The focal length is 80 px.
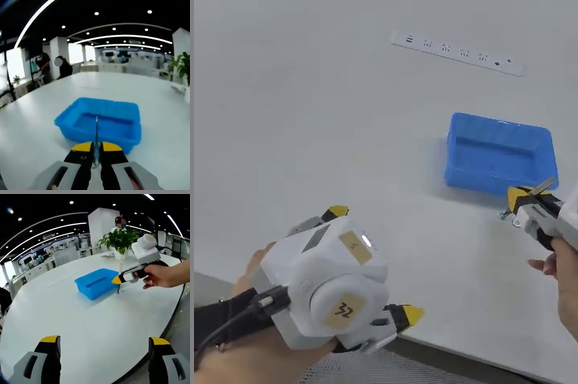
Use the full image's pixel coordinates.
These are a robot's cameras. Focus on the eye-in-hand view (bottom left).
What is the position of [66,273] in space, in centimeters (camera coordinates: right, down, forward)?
(-23.5, -12.9, 64.5)

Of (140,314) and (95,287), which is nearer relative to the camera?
(140,314)

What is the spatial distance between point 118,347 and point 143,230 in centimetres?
592.8

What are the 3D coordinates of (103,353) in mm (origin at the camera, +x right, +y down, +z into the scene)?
(14, 139, 143)

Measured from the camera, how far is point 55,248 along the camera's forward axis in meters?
4.473

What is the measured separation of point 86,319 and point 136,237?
75.7 centimetres

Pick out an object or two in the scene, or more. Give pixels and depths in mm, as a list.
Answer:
- potted plant (120, 239): 556 mm
- container (94, 283): 400 mm

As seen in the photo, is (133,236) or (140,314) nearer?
(140,314)

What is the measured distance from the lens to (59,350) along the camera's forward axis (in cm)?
7.5

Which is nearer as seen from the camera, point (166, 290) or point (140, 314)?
point (140, 314)

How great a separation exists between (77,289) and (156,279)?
33.2 cm

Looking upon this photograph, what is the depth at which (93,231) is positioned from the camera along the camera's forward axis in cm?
287.3

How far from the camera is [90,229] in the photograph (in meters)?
2.931

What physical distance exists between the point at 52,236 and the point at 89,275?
5.559m

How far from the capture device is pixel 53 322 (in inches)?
9.65

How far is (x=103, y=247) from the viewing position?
2.840m

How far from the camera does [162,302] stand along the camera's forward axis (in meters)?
0.221

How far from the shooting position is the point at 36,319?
266mm
